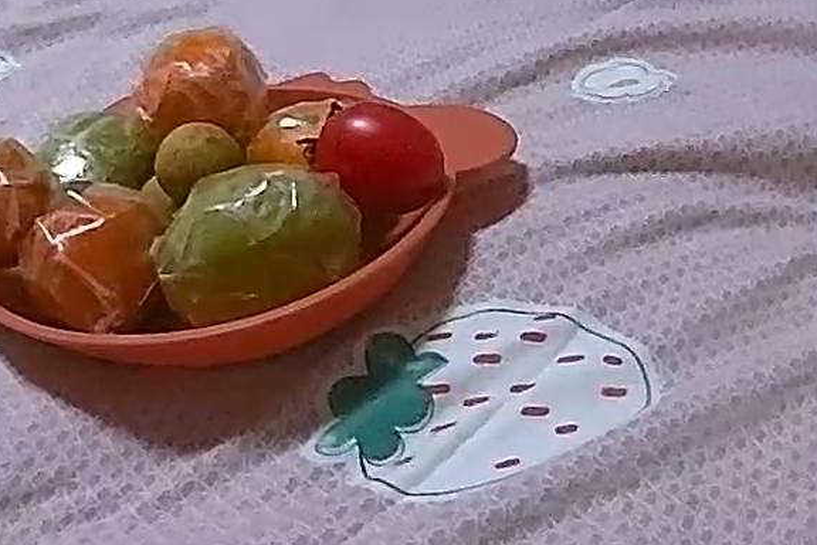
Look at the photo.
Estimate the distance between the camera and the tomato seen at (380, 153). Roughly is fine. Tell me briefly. 21 centimetres, roughly.
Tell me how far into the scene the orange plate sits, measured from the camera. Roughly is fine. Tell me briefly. The camera is 24 centimetres from the orange plate.
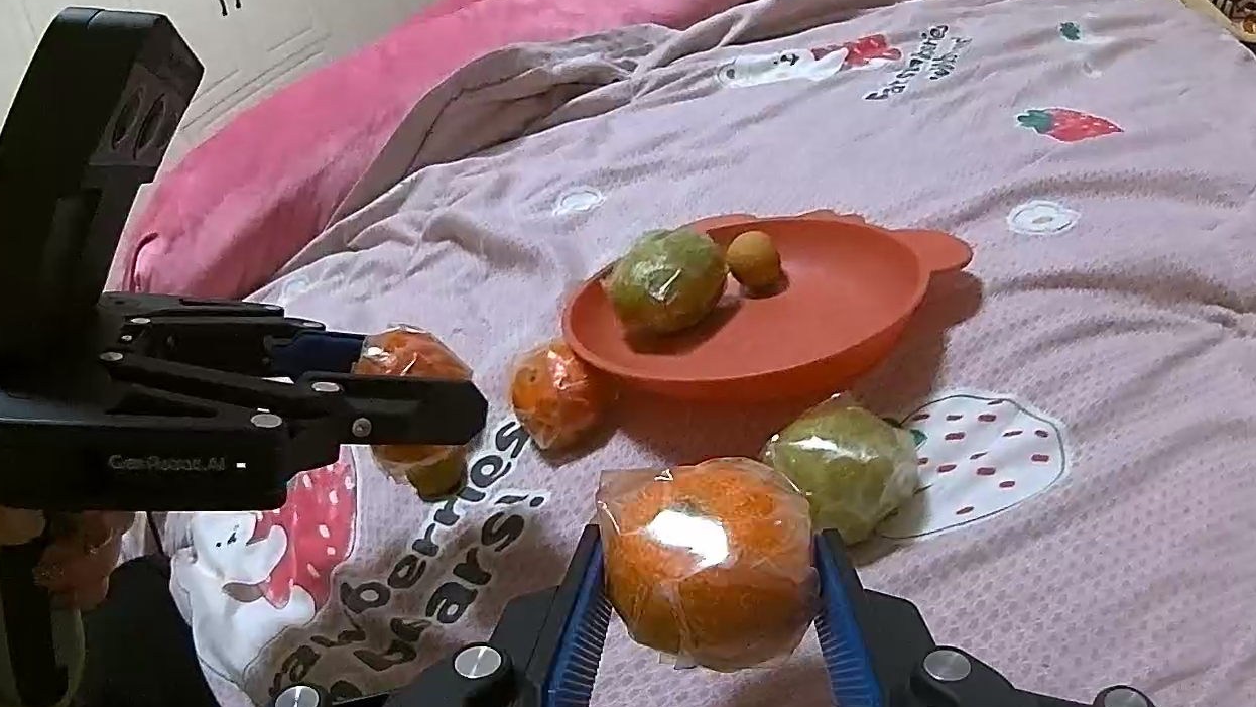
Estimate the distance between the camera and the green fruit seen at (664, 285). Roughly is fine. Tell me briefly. 25 centimetres, roughly.
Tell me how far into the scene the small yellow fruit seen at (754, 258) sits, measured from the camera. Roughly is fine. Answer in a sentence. The camera is 27 centimetres from the small yellow fruit seen at (754, 258).
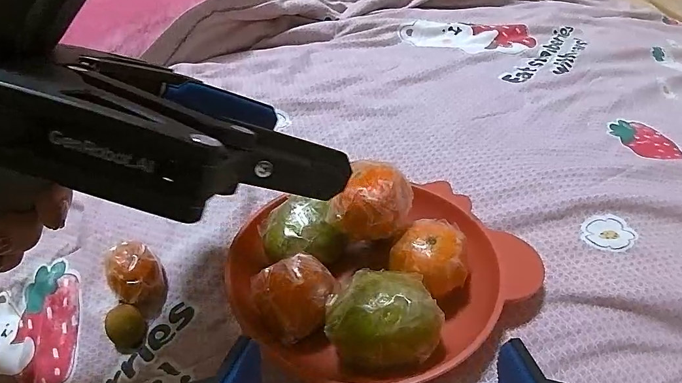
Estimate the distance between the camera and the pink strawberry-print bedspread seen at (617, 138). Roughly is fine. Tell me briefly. 29 centimetres, roughly.
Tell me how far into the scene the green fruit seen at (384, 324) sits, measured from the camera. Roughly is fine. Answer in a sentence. The camera is 16 centimetres from the green fruit seen at (384, 324).
